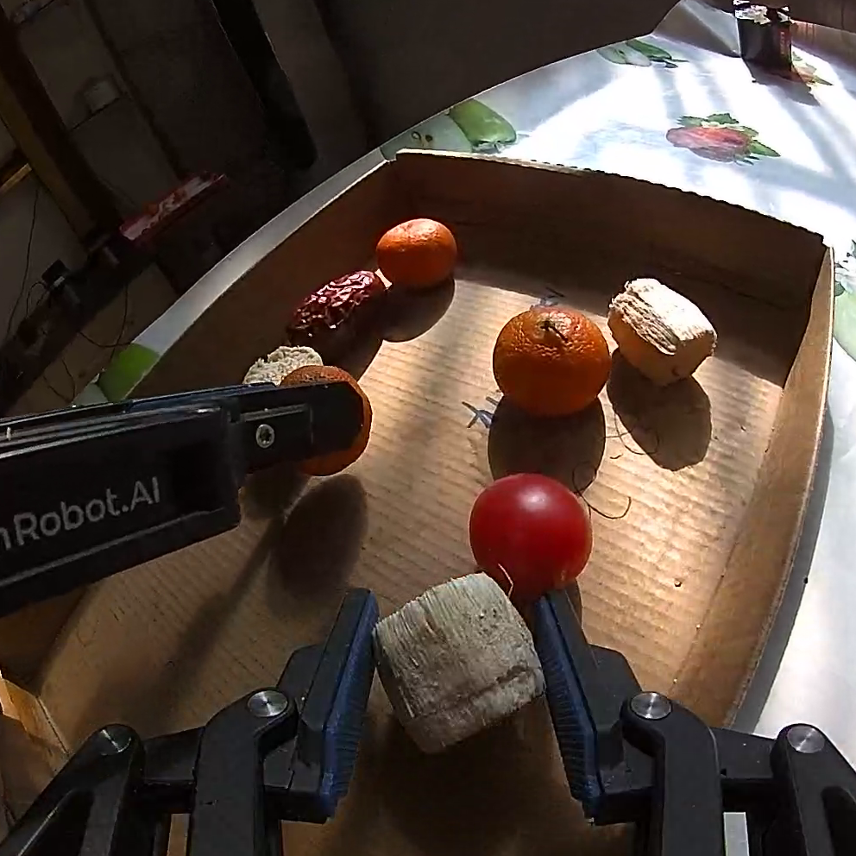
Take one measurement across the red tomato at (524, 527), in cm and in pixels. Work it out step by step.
Actual span: about 3.1 cm
Opposite edges: (485, 487), (575, 579)
Apparent span = sqrt((575 - 485)^2 + (579 - 487)^2) = 129 px
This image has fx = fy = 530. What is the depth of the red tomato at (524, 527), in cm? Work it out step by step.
Distance from the camera = focal length * actual span / apparent span = 530 * 3.1 / 129 = 12.7 cm
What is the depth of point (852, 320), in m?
0.163
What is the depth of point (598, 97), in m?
0.317
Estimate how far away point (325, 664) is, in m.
0.089
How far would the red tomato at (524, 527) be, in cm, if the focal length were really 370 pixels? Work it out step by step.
Distance from the camera = focal length * actual span / apparent span = 370 * 3.1 / 129 = 8.9 cm
